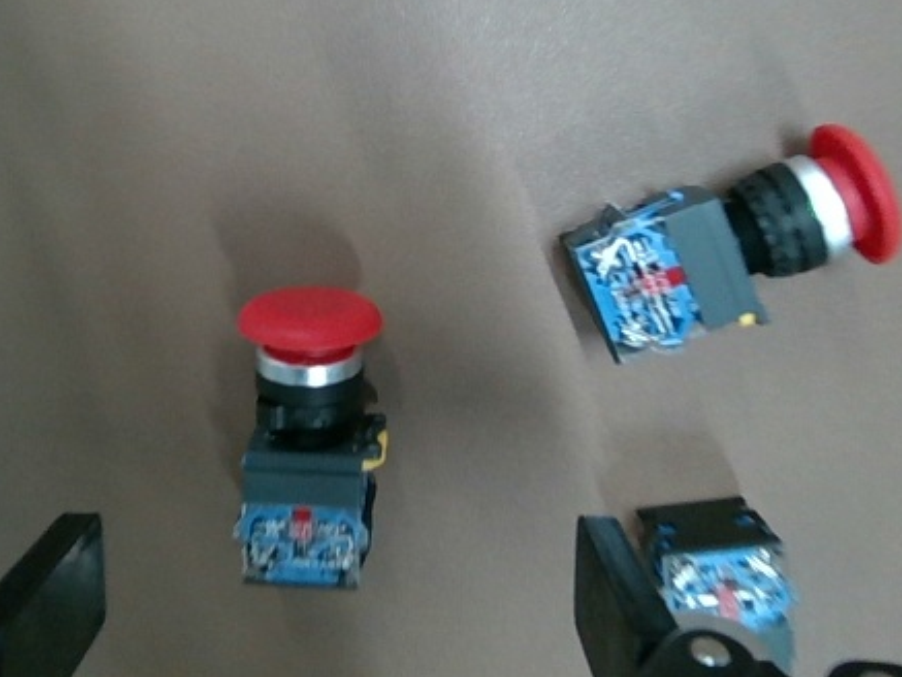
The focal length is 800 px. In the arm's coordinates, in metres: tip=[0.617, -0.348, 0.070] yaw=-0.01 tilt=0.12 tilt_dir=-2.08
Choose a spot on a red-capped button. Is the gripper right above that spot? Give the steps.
Red-capped button: pixel (308, 438)
Where the gripper would land: (367, 410)
Error right in the image ≈ -0.015 m
Error up in the image ≈ -0.003 m
Image right, in the arm's axes = (cos(yaw), sin(yaw)) = (cos(-0.01), sin(-0.01)) = (1.000, -0.010)
Image up, in the arm's axes = (-sin(yaw), cos(yaw)) = (0.010, 1.000)
Move = error right × image right + error up × image up = -0.015 × (1.000, -0.010) + (-0.003) × (0.010, 1.000) = (-0.015, -0.003) m
Goal = tip + move = (0.617, -0.348) + (-0.015, -0.003) = (0.602, -0.351) m
Distance to move = √((-0.015)² + (-0.003)²) = 0.015 m
Lined up (within 0.02 m)? 0.015 < 0.02, so yes
